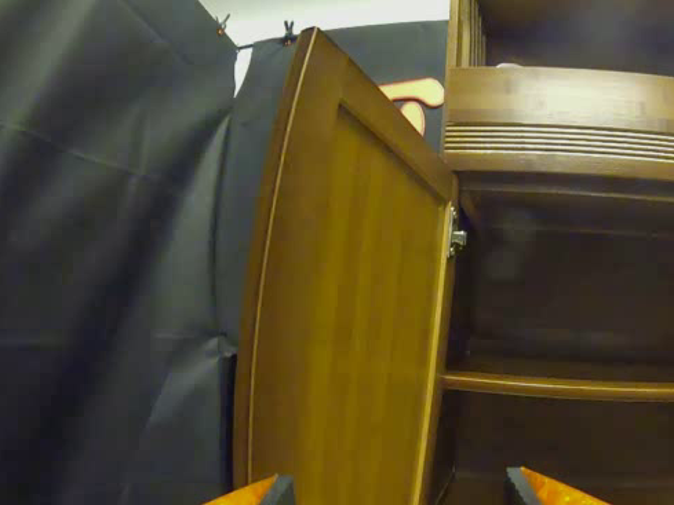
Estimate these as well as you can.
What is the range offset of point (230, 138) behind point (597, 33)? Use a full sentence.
With point (597, 33) set to zero depth, point (230, 138) sits at 0.474 m.
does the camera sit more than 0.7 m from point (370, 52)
Yes
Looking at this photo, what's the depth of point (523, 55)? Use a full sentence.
Point (523, 55) sits 0.798 m from the camera.
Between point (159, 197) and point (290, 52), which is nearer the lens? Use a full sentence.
For point (290, 52) versus point (159, 197), closer to the camera is point (159, 197).
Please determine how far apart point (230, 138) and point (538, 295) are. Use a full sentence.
Taking depth into account, point (230, 138) and point (538, 295) are 0.924 m apart.
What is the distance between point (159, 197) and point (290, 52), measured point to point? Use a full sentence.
Point (290, 52) lies at a distance from point (159, 197) of about 0.686 m.
